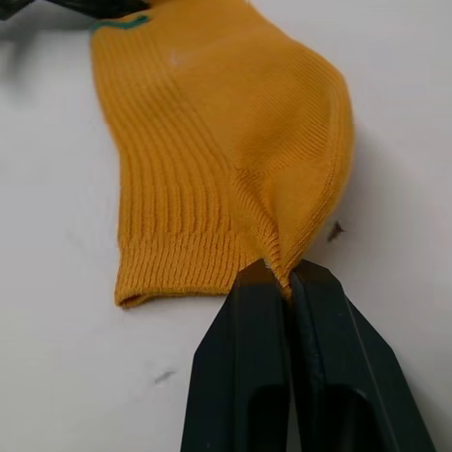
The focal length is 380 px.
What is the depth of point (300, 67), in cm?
12.7
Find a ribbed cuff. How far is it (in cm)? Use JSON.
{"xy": [199, 263], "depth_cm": 10.6}
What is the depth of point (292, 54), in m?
0.132
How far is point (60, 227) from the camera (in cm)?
12.7
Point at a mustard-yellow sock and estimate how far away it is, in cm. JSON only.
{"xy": [229, 116], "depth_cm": 13.5}
